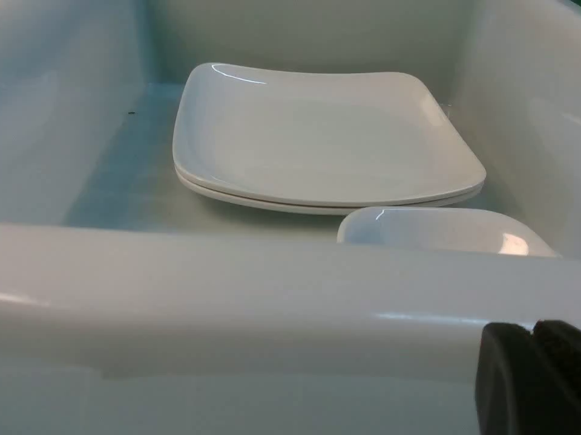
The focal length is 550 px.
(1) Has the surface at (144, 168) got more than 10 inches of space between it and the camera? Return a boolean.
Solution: True
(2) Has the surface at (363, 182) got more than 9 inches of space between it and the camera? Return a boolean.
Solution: True
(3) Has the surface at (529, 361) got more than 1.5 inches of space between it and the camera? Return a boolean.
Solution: True
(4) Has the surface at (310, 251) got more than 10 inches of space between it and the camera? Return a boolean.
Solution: False
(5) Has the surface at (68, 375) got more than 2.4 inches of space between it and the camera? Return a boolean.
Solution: True
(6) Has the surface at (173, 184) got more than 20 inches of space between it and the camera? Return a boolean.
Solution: False
